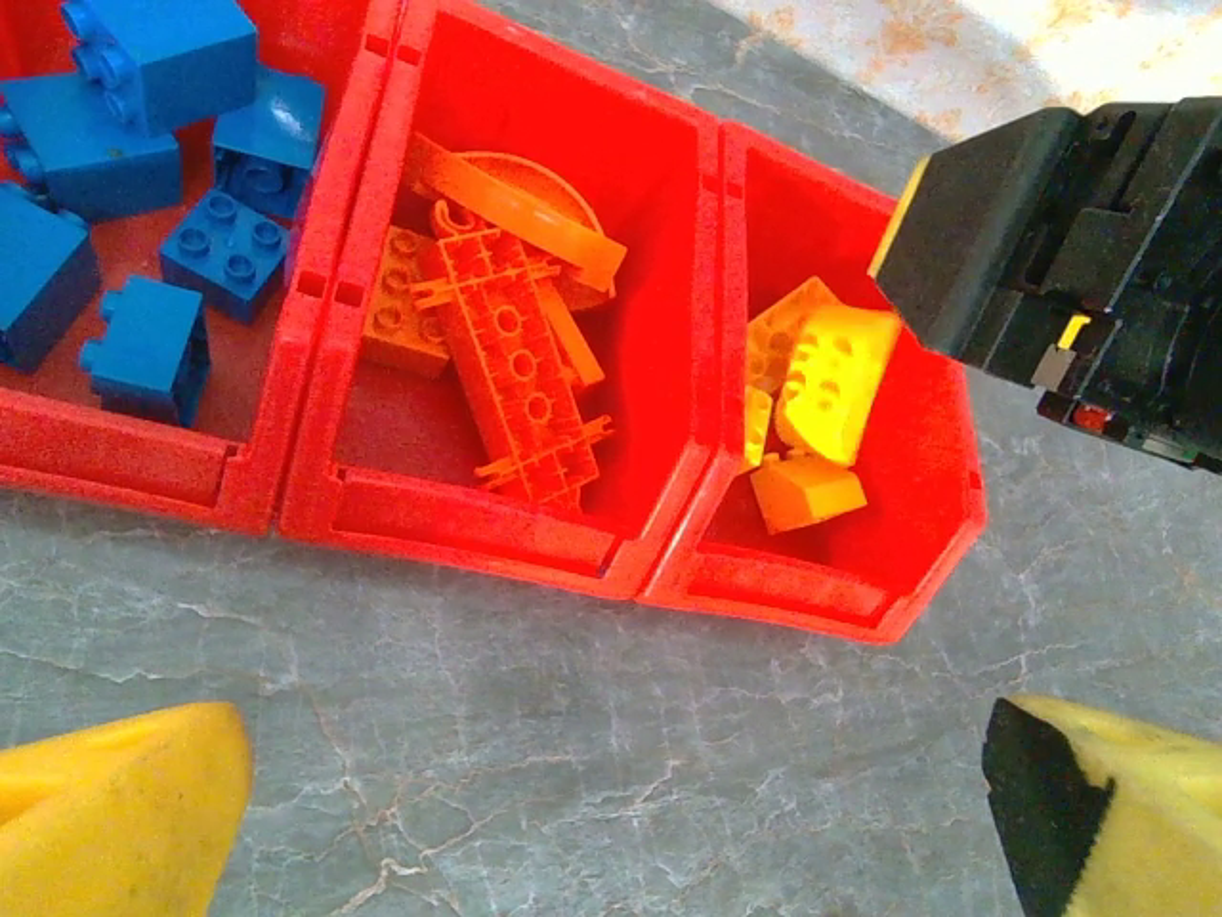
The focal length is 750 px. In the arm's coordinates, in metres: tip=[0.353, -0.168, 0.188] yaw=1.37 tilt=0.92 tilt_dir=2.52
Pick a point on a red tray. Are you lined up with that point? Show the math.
Red tray: pixel (214, 472)
Spot straight below the gripper: (360, 743)
Error right in the image ~ -0.054 m
Error up in the image ~ 0.070 m
Image right, in the arm's axes = (cos(yaw), sin(yaw)) = (cos(1.37), sin(1.37)) = (0.199, 0.980)
Image up, in the arm's axes = (-sin(yaw), cos(yaw)) = (-0.980, 0.199)
Move = error right * image right + error up * image up = -0.054 * (0.199, 0.980) + 0.070 * (-0.980, 0.199) = (-0.079, -0.039) m
New position = tip + move = (0.353, -0.168) + (-0.079, -0.039) = (0.274, -0.207) m
Length of the move = sqrt((-0.079)**2 + (-0.039)**2) = 0.088 m
Lined up (within 0.02 m)? 0.088 >= 0.02, so no
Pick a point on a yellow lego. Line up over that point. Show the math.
Yellow lego: pixel (804, 491)
Spot straight below the gripper: (360, 743)
Error right in the image ~ 0.158 m
Error up in the image ~ 0.094 m
Image right, in the arm's axes = (cos(yaw), sin(yaw)) = (cos(1.37), sin(1.37)) = (0.199, 0.980)
Image up, in the arm's axes = (-sin(yaw), cos(yaw)) = (-0.980, 0.199)
Move = error right * image right + error up * image up = 0.158 * (0.199, 0.980) + 0.094 * (-0.980, 0.199) = (-0.061, 0.174) m
New position = tip + move = (0.353, -0.168) + (-0.061, 0.174) = (0.292, 0.006) m
Length of the move = sqrt((-0.061)**2 + 0.174**2) = 0.184 m
Already lined up (within 0.02 m)? 0.184 >= 0.02, so no
